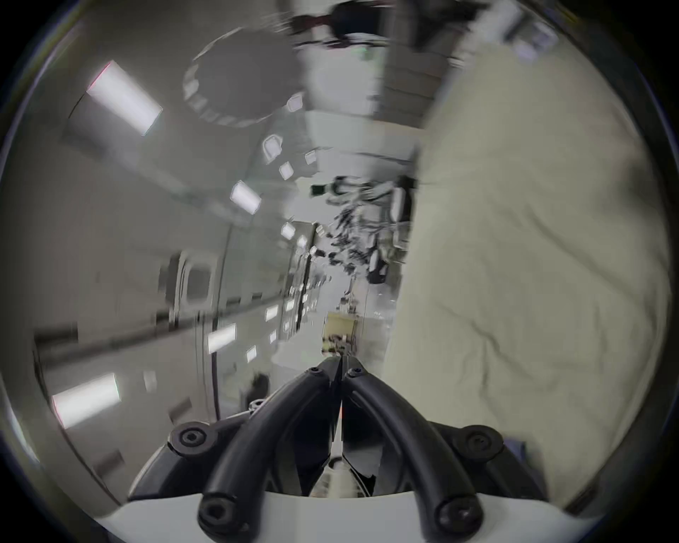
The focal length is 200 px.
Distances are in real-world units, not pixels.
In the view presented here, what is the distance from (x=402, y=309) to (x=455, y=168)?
768 millimetres

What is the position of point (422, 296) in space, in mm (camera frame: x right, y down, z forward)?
(329, 95, 756)

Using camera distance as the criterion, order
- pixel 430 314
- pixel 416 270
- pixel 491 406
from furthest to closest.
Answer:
pixel 416 270 → pixel 430 314 → pixel 491 406

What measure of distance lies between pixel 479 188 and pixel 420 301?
1.653ft

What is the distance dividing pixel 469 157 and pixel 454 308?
0.426 meters

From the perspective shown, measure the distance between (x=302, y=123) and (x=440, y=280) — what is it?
10.628 ft

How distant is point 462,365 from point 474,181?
0.464 metres

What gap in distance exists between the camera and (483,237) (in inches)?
14.87

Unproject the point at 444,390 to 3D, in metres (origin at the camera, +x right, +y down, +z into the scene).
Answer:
(0.286, 0.323, 0.439)

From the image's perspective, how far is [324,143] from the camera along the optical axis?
10.258 feet

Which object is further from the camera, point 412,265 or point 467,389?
point 412,265

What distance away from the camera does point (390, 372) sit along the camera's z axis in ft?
3.580

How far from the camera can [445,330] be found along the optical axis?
51.5cm

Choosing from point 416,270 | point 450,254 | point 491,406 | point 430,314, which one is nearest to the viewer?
point 491,406

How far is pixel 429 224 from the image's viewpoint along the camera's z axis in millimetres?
756

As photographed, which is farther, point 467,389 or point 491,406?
point 467,389

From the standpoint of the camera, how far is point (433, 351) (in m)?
0.566

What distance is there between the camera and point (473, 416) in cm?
28.7

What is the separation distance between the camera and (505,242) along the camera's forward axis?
0.302 metres

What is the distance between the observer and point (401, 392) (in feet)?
2.637

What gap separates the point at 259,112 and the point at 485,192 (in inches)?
64.96

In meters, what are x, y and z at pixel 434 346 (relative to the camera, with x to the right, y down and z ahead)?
(0.302, 0.237, 0.570)

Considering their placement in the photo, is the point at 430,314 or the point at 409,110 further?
the point at 409,110
